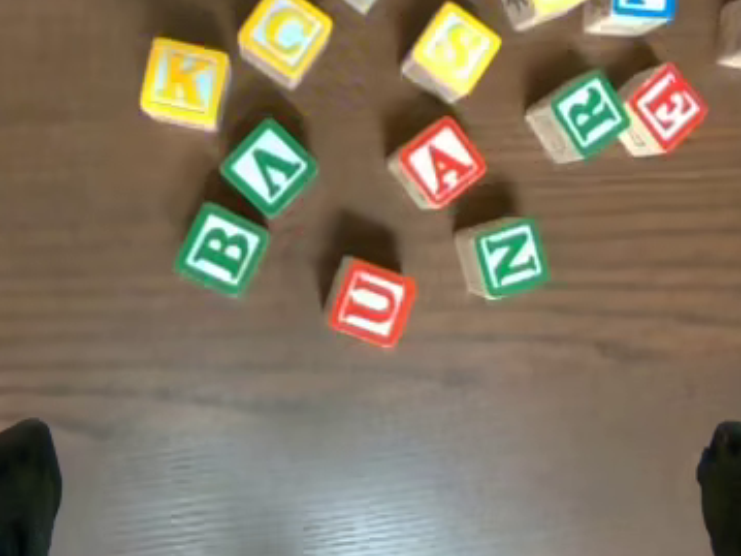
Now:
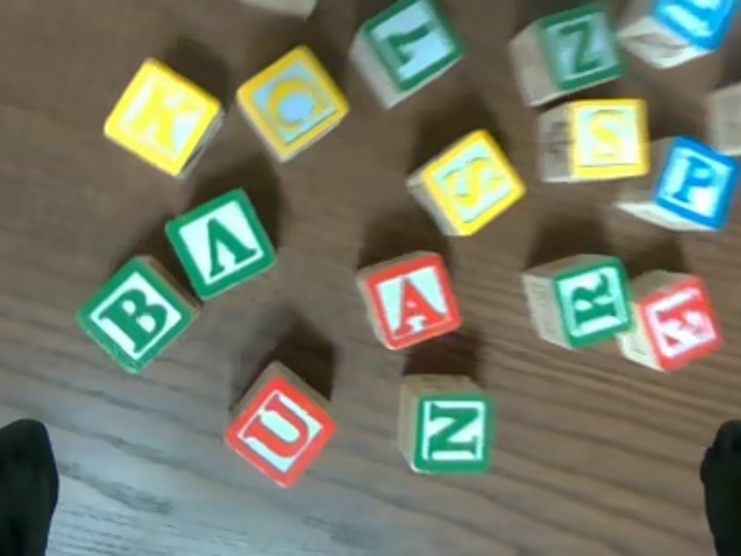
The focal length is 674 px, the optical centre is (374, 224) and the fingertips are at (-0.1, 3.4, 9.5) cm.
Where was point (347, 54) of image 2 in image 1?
out of view
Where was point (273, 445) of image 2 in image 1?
[370, 316]
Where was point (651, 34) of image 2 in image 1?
out of view
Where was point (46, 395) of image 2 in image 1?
[172, 347]
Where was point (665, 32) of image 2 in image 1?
out of view
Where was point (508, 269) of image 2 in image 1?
[511, 116]
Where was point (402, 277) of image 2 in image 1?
[426, 144]
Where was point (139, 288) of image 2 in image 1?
[217, 226]
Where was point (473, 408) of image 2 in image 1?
[521, 232]
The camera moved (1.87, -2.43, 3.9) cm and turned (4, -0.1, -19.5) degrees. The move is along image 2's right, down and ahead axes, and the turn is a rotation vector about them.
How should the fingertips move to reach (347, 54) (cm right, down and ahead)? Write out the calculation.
Same point in image 1: out of view, so can't triangulate
Depth by eye ≈ 27.5 cm
Right of the camera = (x - centre x) × depth / focal length = (347 - 374) × 27.5 / 674 = -1.1 cm
Down from the camera = (y - centre y) × depth / focal length = (54 - 224) × 27.5 / 674 = -6.9 cm
From the fingertips = (right, down, depth) - fingertips = (-1.1, -6.9, 27.5) - (-0.1, 3.4, 9.5) = (-1.0, -10.3, 18.0) cm
Would closing now pinch that exact spot? no
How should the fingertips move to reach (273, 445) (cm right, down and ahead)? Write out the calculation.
Same point in image 1: (370, 316)
Lens distortion: small
Corrected for the turn = (370, 316) rotated by (-4, 0.1, 19.5) degrees = (332, 357)
Disparity in y = 357 - 445 = -88 px
Pixels from centre = 357 - 224 = 133 px
Depth = (focal length × move down - pixels from centre × move ahead) / disparity = (674 × (-2.43) - 133 × 3.9) / (-88) = (-1637.82 - 518.7) / (-88) = -2156.52 / (-88) = 24.5 cm
Right of the camera = (x - centre x) × depth / focal length = (273 - 374) × 24.5 / 674 = -3.7 cm
Down from the camera = (y - centre y) × depth / focal length = (445 - 224) × 24.5 / 674 = 8.0 cm
From the fingertips = (right, down, depth) - fingertips = (-3.7, 8.0, 24.5) - (-0.1, 3.4, 9.5) = (-3.6, 4.6, 15.0) cm
Would closing now pinch that exact spot? no
